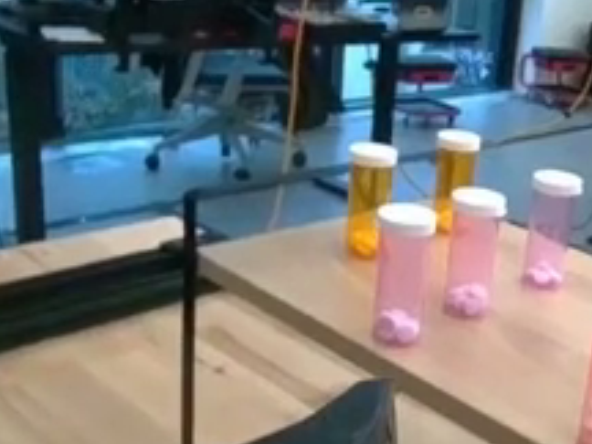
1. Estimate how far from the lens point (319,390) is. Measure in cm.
66.3 centimeters.
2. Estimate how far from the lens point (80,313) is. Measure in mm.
743 millimeters.
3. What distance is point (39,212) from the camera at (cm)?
284.3 centimeters.
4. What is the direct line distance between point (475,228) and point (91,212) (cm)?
304.3 centimeters.
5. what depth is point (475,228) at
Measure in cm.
42.5 centimeters.
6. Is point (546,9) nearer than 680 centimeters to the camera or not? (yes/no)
Yes.
